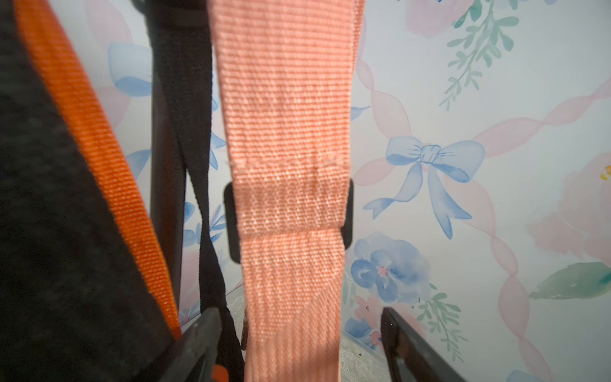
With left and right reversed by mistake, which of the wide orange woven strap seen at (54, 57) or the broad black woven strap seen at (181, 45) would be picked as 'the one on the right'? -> the wide orange woven strap
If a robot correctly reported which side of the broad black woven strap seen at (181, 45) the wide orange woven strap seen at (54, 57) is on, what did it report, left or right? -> left
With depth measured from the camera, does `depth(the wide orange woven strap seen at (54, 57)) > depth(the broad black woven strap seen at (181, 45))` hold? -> no
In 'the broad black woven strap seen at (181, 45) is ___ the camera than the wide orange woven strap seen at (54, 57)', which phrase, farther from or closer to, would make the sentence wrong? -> closer to
